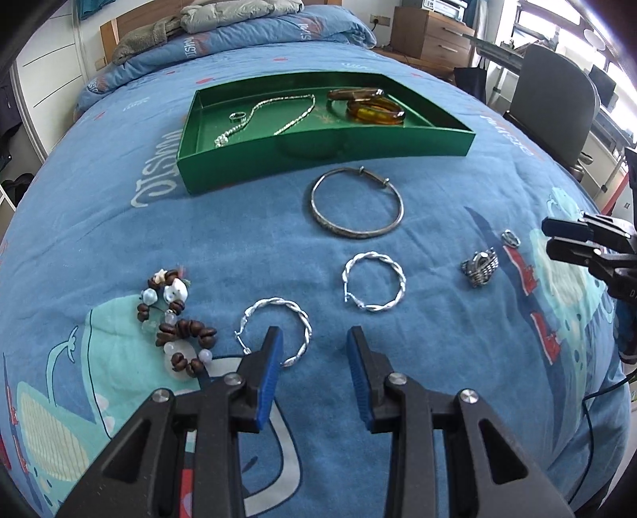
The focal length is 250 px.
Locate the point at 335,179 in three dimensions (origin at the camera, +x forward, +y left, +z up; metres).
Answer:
(0.187, -0.016, 0.071)

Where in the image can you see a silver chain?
[247,121]

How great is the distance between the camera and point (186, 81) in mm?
411

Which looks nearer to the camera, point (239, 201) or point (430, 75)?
point (239, 201)

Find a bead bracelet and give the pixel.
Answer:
(174, 318)

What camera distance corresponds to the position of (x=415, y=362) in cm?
12.3

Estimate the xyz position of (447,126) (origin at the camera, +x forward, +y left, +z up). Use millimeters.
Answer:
(236, -166, 179)

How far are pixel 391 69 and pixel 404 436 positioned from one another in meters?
0.79

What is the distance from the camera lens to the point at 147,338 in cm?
12.0

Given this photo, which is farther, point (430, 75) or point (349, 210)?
point (430, 75)

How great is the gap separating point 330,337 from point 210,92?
35.7 centimetres

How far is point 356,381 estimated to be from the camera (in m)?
0.09

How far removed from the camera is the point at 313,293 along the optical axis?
0.462ft

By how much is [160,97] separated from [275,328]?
568 mm

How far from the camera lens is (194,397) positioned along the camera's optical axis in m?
0.07

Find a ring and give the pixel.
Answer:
(511,238)

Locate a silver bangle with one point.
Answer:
(356, 207)

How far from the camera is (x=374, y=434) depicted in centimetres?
10.5

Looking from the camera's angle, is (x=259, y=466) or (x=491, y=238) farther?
(x=491, y=238)

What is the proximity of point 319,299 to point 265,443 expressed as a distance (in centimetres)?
8.7

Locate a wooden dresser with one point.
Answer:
(433,36)

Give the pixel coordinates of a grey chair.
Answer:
(553, 104)

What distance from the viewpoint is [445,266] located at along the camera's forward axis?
150 millimetres
